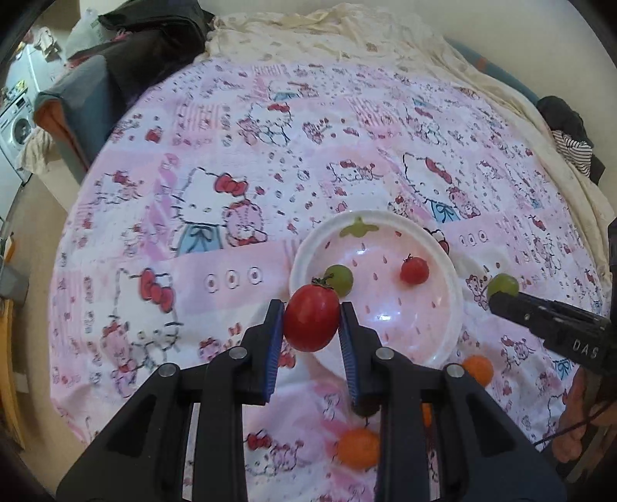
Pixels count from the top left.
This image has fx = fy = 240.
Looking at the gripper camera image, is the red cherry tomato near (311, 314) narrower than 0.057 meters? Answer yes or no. Yes
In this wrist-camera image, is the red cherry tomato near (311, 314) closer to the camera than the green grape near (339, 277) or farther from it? closer
